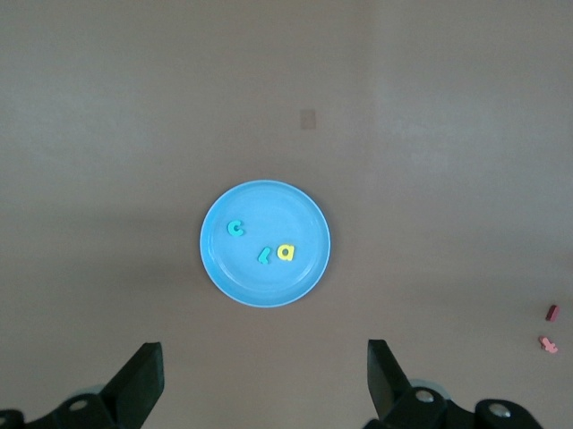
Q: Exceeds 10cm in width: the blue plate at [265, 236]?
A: Yes.
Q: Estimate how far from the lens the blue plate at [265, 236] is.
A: Around 54.7cm.
